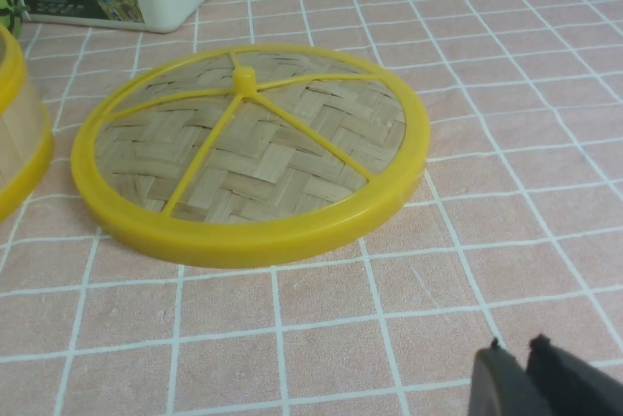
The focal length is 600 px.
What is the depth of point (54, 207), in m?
0.359
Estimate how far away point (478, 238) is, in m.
0.315
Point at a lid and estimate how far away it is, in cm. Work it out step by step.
Location: (252, 152)
Edge pixels: (73, 176), (429, 137)
Apparent size = √((429 - 73)² + (176 - 137)²) = 358 px
True size ≈ 21.2 cm
Depth = focal length × true size / apparent size = 600 × 21.2 / 358 = 35.5 cm
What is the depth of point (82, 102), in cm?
45.0
